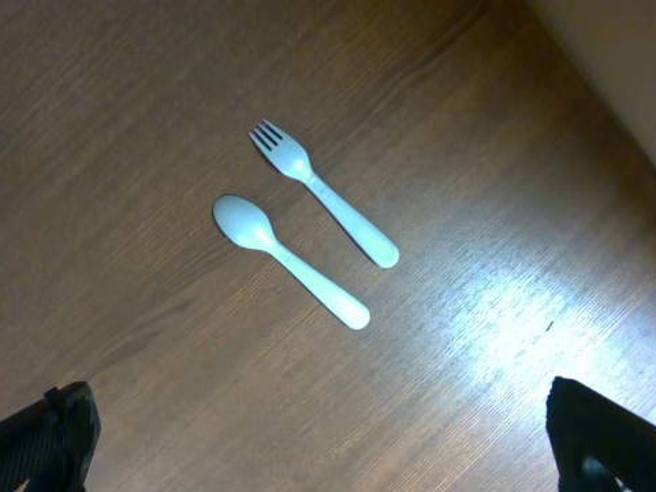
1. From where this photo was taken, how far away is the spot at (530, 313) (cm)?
Maybe 40.7 cm.
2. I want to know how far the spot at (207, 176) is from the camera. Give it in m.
I'd estimate 0.351 m.
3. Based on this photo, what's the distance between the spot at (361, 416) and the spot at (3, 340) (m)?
~0.301 m
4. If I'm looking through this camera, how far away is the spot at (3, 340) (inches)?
13.4 in, roughly.
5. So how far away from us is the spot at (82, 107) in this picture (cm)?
Roughly 33.1 cm.
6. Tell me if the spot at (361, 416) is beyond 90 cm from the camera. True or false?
false
